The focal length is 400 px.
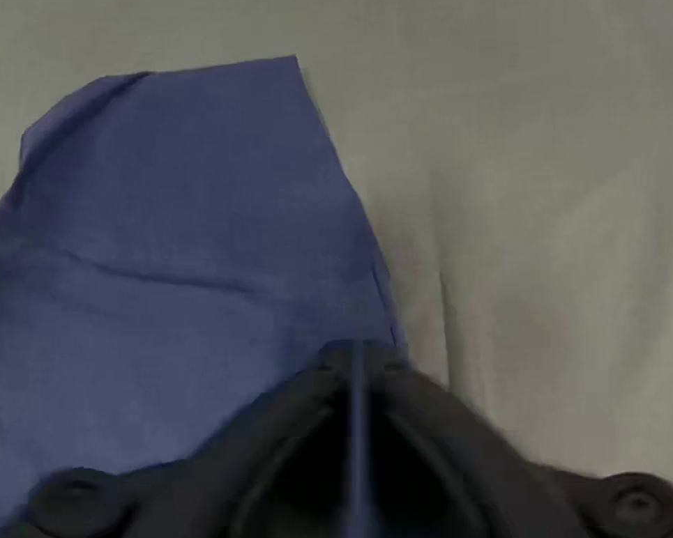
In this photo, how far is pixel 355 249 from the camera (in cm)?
16.5

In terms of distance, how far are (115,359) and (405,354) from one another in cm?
12.3

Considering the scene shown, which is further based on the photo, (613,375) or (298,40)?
(298,40)

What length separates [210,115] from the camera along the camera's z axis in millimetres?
198

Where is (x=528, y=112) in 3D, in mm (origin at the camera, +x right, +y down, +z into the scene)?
(107, -83, 189)

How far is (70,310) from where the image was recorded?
0.550 feet

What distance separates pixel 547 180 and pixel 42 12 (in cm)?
55.9

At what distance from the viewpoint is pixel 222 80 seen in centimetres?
20.8

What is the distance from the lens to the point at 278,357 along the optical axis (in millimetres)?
153

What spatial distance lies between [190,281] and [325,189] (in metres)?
0.07

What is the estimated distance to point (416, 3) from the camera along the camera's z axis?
0.24 m

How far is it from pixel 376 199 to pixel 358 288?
45 mm

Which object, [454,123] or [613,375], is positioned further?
[454,123]

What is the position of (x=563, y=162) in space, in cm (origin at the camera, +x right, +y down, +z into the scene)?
(11.6, -4.9, 17.5)

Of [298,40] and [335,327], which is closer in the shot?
[335,327]

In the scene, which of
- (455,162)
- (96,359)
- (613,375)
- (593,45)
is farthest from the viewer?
(593,45)

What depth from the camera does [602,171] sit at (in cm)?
17.0

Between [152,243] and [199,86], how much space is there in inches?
3.94

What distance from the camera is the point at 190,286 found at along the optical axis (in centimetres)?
16.7

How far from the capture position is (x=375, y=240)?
169 mm

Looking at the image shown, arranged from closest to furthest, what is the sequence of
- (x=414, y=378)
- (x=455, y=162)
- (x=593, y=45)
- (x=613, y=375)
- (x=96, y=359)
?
(x=414, y=378) < (x=613, y=375) < (x=96, y=359) < (x=455, y=162) < (x=593, y=45)

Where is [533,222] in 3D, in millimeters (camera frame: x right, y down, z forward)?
(90, -18, 166)

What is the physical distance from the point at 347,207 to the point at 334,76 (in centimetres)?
9.6
